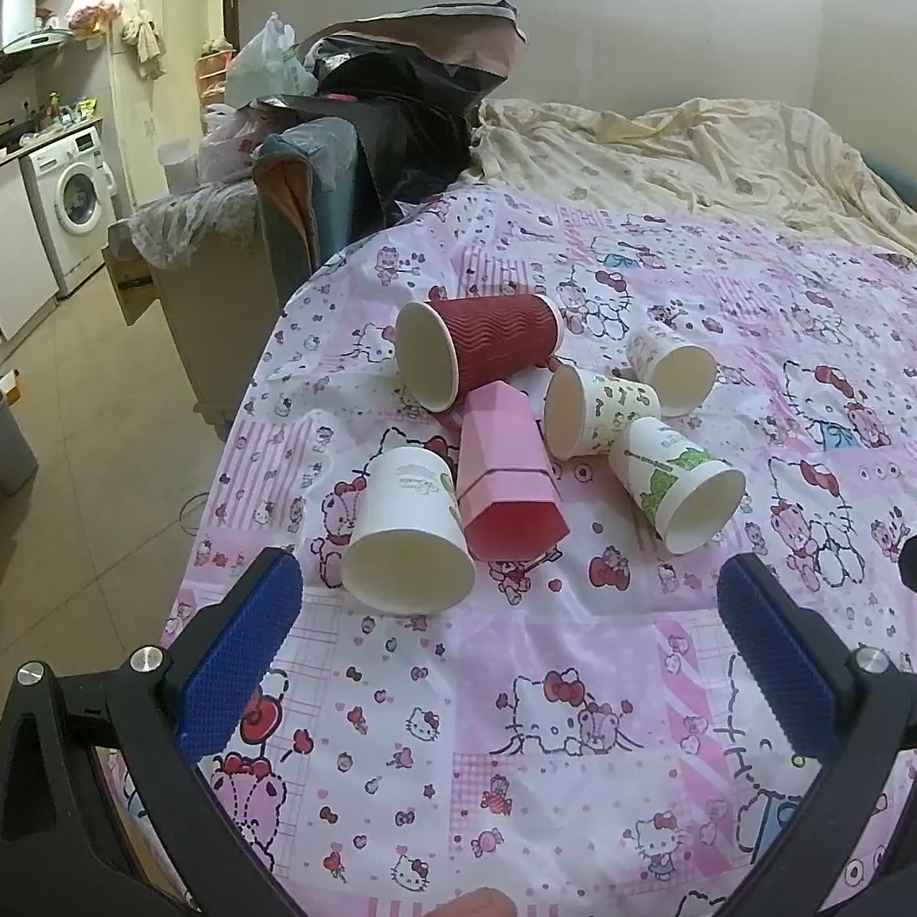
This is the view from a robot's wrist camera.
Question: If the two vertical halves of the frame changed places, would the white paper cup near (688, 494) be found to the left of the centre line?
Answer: yes

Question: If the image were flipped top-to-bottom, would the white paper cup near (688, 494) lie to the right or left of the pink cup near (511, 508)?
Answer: right

